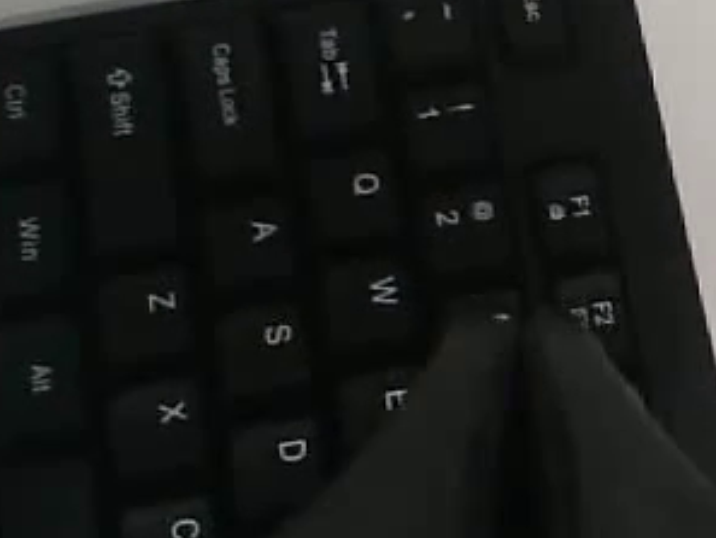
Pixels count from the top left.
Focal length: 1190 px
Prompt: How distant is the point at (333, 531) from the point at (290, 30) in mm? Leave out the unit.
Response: 149

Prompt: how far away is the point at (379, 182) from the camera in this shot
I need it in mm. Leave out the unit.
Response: 210

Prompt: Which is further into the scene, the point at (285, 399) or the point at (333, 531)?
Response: point at (285, 399)

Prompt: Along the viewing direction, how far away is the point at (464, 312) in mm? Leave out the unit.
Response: 206

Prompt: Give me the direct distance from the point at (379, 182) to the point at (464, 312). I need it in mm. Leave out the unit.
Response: 27

